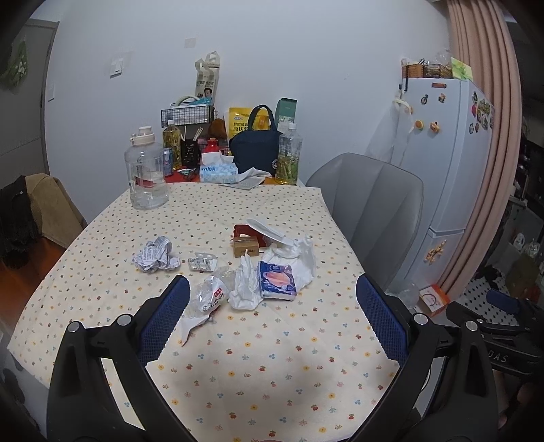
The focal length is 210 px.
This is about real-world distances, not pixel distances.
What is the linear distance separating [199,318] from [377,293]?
0.23 m

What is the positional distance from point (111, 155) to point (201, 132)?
668 mm

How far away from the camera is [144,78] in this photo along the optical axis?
818 millimetres

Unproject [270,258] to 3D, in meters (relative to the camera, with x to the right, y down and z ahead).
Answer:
(-0.003, 0.076, 0.387)

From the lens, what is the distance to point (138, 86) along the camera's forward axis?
2.737 ft

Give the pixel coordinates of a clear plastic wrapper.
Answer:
(210,296)

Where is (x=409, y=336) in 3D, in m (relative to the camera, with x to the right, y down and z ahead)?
(0.052, 0.045, 0.057)

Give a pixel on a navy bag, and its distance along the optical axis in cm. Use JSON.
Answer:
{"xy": [254, 146], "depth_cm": 78.6}

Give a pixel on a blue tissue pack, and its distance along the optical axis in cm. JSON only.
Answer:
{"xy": [277, 279], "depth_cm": 31.1}

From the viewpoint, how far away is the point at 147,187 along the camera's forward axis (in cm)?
49.5

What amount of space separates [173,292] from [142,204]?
0.52 metres

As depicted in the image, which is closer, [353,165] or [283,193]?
[283,193]

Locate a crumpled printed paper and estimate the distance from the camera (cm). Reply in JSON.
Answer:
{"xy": [154, 254], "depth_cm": 31.4}

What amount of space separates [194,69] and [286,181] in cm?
80.5

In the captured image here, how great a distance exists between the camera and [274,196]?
670 millimetres

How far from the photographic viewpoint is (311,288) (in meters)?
0.33

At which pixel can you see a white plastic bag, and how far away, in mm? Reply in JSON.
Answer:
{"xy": [299, 255], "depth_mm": 386}

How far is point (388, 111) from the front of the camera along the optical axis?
1059mm

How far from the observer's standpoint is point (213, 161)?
70.8 cm

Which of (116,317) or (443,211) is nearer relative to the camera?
(116,317)

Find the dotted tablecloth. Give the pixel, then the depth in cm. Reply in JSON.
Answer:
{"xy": [272, 340], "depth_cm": 23.9}

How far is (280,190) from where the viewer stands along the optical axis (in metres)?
0.70

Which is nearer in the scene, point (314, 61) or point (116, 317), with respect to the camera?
point (116, 317)
